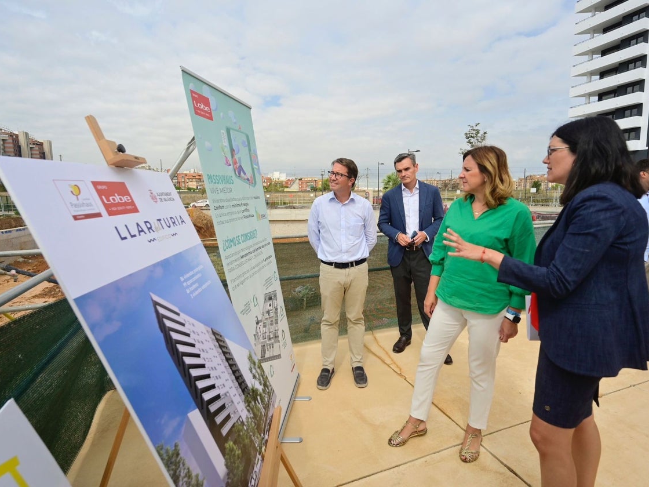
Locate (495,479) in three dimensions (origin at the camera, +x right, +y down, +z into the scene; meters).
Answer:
(1.03, 1.42, 2.22)

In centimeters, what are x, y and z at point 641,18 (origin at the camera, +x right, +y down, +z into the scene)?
(3031, -2148, 3536)

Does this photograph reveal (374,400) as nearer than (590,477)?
No

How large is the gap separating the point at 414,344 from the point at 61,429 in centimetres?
327

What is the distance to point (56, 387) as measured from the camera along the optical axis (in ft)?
6.90

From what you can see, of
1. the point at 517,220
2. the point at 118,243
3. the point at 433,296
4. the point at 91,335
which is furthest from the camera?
the point at 433,296

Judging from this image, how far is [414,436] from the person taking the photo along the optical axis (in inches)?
101

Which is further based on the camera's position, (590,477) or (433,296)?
(433,296)

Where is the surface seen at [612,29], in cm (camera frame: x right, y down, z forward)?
(3061, -2269, 3924)

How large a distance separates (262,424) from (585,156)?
1737mm

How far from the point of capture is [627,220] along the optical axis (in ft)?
4.64

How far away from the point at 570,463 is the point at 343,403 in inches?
66.8

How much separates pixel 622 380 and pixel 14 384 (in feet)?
14.9

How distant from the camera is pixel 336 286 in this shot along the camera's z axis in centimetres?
322

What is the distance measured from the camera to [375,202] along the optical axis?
5506 cm

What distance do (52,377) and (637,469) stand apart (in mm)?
3552

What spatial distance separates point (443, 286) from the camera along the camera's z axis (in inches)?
95.4

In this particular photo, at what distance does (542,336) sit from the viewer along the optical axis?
1623mm

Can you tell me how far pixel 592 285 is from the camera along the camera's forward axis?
1.47 m

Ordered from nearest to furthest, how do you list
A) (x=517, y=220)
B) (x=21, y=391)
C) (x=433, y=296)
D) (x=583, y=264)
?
(x=583, y=264) → (x=21, y=391) → (x=517, y=220) → (x=433, y=296)

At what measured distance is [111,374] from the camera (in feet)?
2.95

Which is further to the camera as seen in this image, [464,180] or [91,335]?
[464,180]

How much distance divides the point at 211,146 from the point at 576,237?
1886 mm
